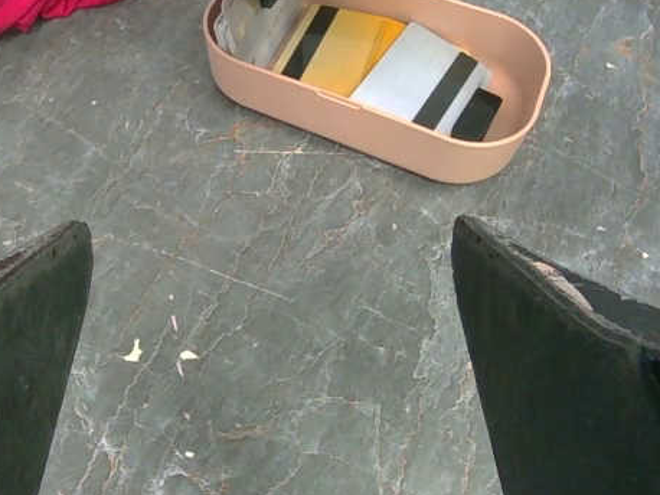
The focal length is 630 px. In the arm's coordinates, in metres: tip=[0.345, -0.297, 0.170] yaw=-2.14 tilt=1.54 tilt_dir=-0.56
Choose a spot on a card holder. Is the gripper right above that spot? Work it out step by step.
Card holder: pixel (490, 35)
Spot straight below the gripper: (283, 414)
Gap right in the picture ≈ 0.123 m
Gap up in the picture ≈ 0.201 m
Picture right, in the arm's axes = (cos(yaw), sin(yaw)) = (cos(-2.14), sin(-2.14)) = (-0.539, -0.842)
Picture up, in the arm's axes = (-sin(yaw), cos(yaw)) = (0.842, -0.539)
Move = gap right × picture right + gap up × picture up = 0.123 × (-0.539, -0.842) + 0.201 × (0.842, -0.539) = (0.103, -0.212) m
New position = tip + move = (0.345, -0.297) + (0.103, -0.212) = (0.448, -0.509) m
Distance to move = √(0.103² + (-0.212)²) = 0.236 m
Lined up (within 0.02 m)? 0.236 ≥ 0.02, so no
